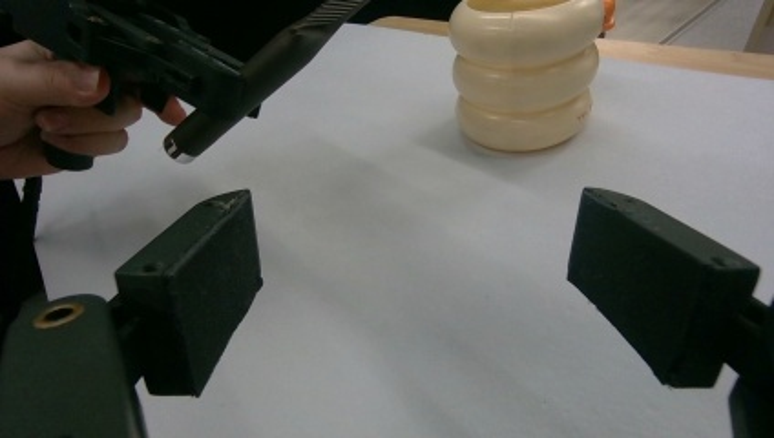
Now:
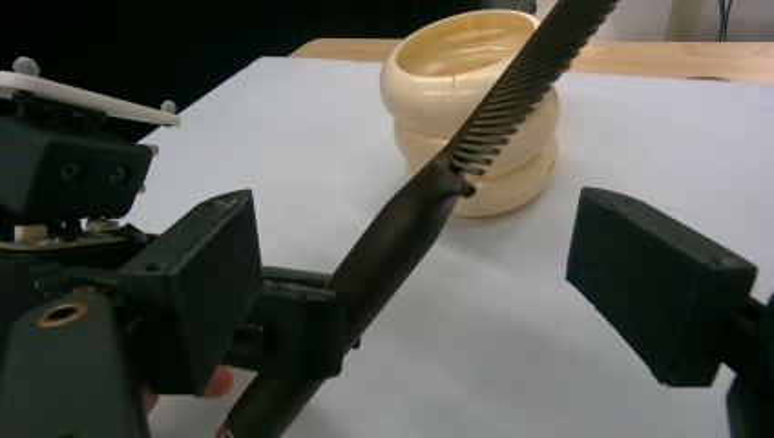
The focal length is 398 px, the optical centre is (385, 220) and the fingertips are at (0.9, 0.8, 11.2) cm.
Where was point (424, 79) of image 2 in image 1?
[487, 15]
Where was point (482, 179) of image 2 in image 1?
[518, 115]
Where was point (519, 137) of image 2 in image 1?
[556, 79]
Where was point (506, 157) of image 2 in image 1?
[542, 95]
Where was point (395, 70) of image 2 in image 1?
[464, 8]
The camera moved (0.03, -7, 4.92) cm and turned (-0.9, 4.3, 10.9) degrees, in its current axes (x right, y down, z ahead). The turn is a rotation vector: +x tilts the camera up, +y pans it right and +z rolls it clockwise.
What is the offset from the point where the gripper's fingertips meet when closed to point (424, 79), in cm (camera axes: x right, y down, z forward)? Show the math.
Match in image 1: (487, 15)
Lens distortion: small
With the camera's turn undone = (487, 15) rotated by (0.9, -4.3, -10.9) degrees = (416, -3)
Disparity in y = -3 - 79 = -82 px
Pixels from centre = -3 - 220 = -223 px
Depth = (focal length · move down - pixels from centre · move ahead) / disparity = (398 · (-7) - (-223) · 4.92) / (-82) = (-2786 - (-1097.16)) / (-82) = -1688.84 / (-82) = 20.6 cm
Right of the camera = (x - centre x) · depth / focal length = (424 - 385) · 20.6 / 398 = 2.0 cm
Down from the camera = (y - centre y) · depth / focal length = (79 - 220) · 20.6 / 398 = -7.3 cm
From the fingertips = (right, down, depth) - fingertips = (2.0, -7.3, 20.6) - (0.9, 0.8, 11.2) = (1.1, -8.1, 9.4) cm
Between the fingers? no
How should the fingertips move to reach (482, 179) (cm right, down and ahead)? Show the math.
Match in image 1: (518, 115)
Lens distortion: small
With the camera's turn undone = (518, 115) rotated by (0.9, -4.3, -10.9) degrees = (464, 90)
Disparity in y = 90 - 179 = -89 px
Pixels from centre = 90 - 220 = -130 px
Depth = (focal length · move down - pixels from centre · move ahead) / disparity = (398 · (-7) - (-130) · 4.92) / (-89) = (-2786 - (-639.6)) / (-89) = -2146.4 / (-89) = 24.1 cm
Right of the camera = (x - centre x) · depth / focal length = (482 - 385) · 24.1 / 398 = 5.9 cm
Down from the camera = (y - centre y) · depth / focal length = (179 - 220) · 24.1 / 398 = -2.5 cm
From the fingertips = (right, down, depth) - fingertips = (5.9, -2.5, 24.1) - (0.9, 0.8, 11.2) = (5.0, -3.3, 12.9) cm
Between the fingers? no
